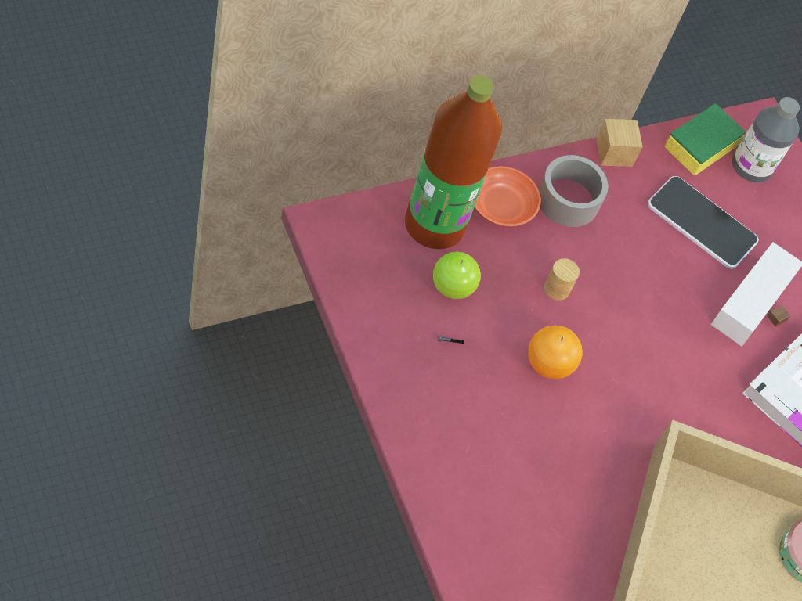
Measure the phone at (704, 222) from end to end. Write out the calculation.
True span: about 15.9 cm
Opposite edges: (659, 188), (746, 254)
Span in pixels = sqrt((746 - 659)^2 + (254 - 188)^2) = 109 px
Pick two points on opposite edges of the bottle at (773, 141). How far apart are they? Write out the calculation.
True span: about 6.4 cm
Opposite edges: (750, 127), (787, 150)
Span in pixels = sqrt((787 - 750)^2 + (150 - 127)^2) = 44 px
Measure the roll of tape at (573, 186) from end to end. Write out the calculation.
True span: about 10.5 cm
Opposite edges: (556, 222), (588, 159)
Span in pixels = sqrt((588 - 556)^2 + (222 - 159)^2) = 71 px
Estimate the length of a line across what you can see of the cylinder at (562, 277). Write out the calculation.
True span: about 6.0 cm
Opposite edges: (552, 298), (571, 260)
Span in pixels = sqrt((571 - 552)^2 + (298 - 260)^2) = 42 px
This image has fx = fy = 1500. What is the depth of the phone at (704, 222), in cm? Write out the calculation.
Distance = focal length * true span / span in pixels = 1500 * 15.9 / 109 = 218.8 cm
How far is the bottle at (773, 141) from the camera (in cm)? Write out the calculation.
Distance = focal length * true span / span in pixels = 1500 * 6.4 / 44 = 218.2 cm
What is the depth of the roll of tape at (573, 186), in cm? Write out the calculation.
Distance = focal length * true span / span in pixels = 1500 * 10.5 / 71 = 221.8 cm
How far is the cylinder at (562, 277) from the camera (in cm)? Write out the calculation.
Distance = focal length * true span / span in pixels = 1500 * 6.0 / 42 = 214.3 cm
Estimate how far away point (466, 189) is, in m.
1.979
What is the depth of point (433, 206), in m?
2.018
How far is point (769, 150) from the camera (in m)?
2.189
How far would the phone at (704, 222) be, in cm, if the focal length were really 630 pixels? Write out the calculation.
Distance = focal length * true span / span in pixels = 630 * 15.9 / 109 = 91.9 cm
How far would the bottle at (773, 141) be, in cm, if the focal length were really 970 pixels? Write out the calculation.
Distance = focal length * true span / span in pixels = 970 * 6.4 / 44 = 141.1 cm
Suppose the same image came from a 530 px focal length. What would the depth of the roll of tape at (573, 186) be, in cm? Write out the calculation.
Distance = focal length * true span / span in pixels = 530 * 10.5 / 71 = 78.4 cm
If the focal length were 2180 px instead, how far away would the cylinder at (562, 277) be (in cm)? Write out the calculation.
Distance = focal length * true span / span in pixels = 2180 * 6.0 / 42 = 311.4 cm
